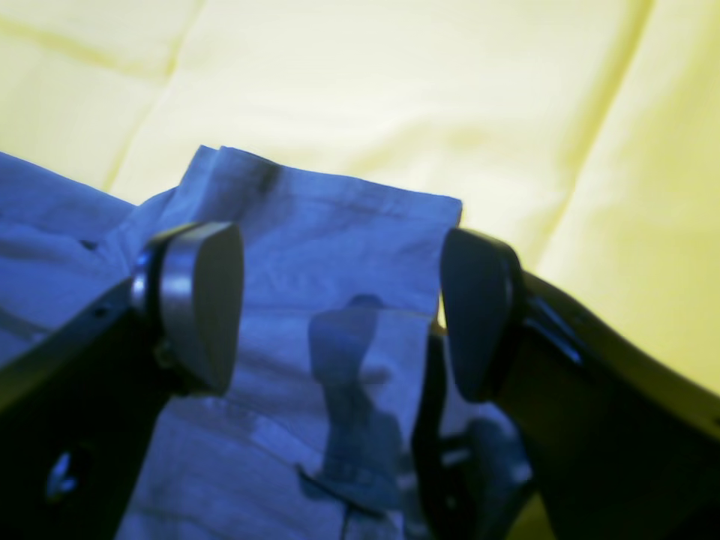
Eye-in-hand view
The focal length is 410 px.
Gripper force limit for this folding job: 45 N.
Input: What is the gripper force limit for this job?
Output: 45 N
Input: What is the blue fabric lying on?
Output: A pale yellow cloth or sheet
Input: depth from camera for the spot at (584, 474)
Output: Its depth is about 68 mm.
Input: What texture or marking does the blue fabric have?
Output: Wrinkles, folds and stitched seams
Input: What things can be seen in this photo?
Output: Blue fabric, a yellow cloth and two dark gripper fingers
